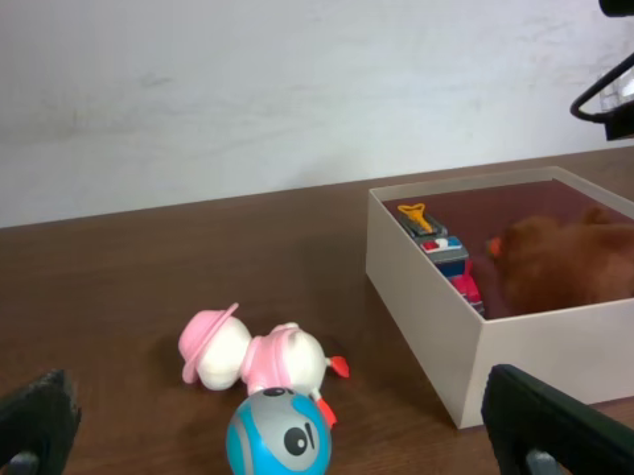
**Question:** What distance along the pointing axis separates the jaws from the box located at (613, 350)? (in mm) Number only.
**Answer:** 130

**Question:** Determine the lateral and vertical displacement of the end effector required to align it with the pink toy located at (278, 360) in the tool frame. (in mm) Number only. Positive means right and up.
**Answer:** (-4, -126)

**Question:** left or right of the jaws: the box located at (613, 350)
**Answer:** right

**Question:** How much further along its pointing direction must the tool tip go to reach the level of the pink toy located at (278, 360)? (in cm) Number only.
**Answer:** 14.9

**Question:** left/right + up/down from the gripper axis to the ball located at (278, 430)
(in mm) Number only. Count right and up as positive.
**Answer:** (-3, -113)

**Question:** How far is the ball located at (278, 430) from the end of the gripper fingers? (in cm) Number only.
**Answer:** 14.0

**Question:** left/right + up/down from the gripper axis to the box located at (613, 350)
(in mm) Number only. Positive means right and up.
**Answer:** (199, -101)

